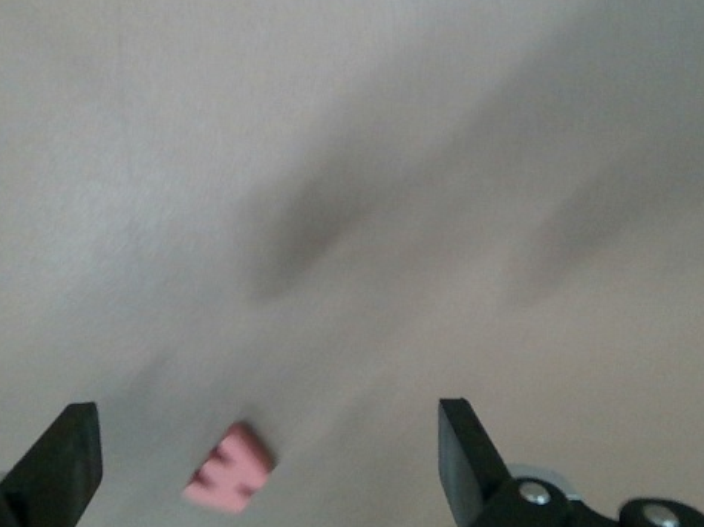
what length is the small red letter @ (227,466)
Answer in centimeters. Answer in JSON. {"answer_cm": 3.6}
